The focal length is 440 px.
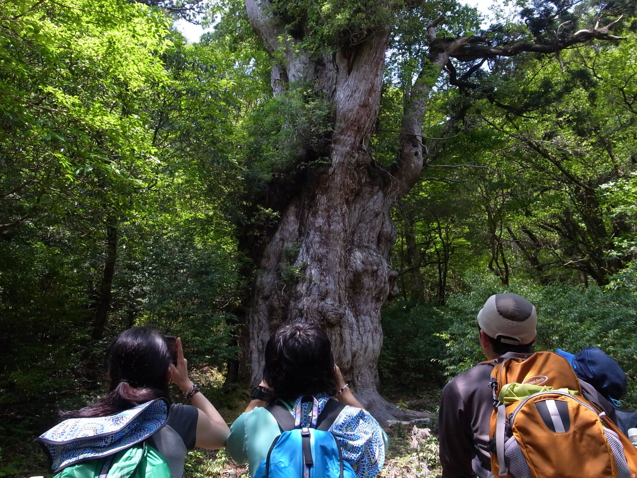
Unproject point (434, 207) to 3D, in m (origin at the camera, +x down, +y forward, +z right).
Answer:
(-0.92, 12.78, 3.40)

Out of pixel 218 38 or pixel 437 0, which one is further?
pixel 218 38

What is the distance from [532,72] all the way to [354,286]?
1002 centimetres

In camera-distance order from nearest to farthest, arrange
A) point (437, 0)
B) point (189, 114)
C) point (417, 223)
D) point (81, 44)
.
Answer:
point (81, 44) < point (189, 114) < point (437, 0) < point (417, 223)

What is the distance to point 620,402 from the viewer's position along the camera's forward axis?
468cm

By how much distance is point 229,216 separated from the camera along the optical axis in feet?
28.7

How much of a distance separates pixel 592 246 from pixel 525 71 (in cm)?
628

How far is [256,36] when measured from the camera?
1244 cm

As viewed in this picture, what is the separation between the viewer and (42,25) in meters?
4.76

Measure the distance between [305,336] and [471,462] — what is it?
0.84 metres

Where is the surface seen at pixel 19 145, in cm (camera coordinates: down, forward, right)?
(-119, 556, -380)

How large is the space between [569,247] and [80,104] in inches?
632

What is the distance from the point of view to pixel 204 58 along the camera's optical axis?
27.3 feet

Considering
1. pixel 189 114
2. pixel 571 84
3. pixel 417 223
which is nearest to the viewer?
pixel 189 114

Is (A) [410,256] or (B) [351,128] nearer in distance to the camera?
(B) [351,128]

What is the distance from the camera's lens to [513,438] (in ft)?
4.85

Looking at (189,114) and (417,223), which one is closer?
(189,114)

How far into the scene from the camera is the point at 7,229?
23.0ft

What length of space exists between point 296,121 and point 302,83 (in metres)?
1.53

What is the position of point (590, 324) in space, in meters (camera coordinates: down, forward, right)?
(1.14, 5.82, 3.62)

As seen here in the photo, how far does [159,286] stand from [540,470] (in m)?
7.07

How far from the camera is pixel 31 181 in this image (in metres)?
5.29

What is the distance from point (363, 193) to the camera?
9.27 m
